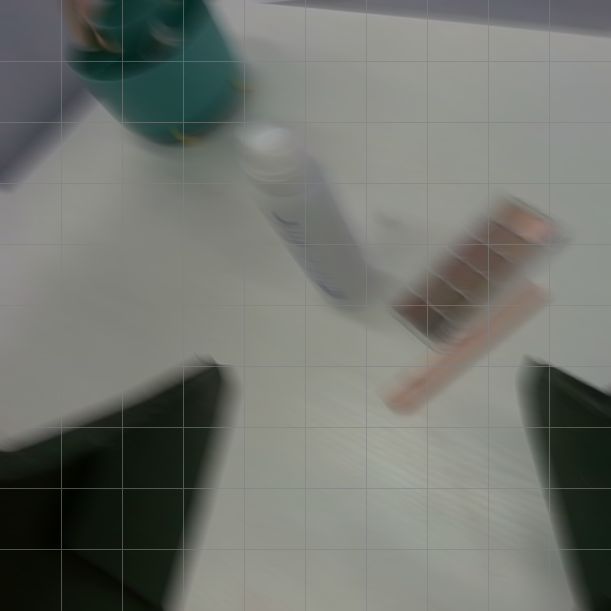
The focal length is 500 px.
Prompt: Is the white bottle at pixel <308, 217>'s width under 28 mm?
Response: no

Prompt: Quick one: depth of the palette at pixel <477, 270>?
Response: around 364 mm

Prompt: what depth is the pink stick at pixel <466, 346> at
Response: around 335 mm

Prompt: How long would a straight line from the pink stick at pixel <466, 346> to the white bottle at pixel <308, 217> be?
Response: around 134 mm

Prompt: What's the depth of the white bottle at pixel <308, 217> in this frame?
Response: around 293 mm

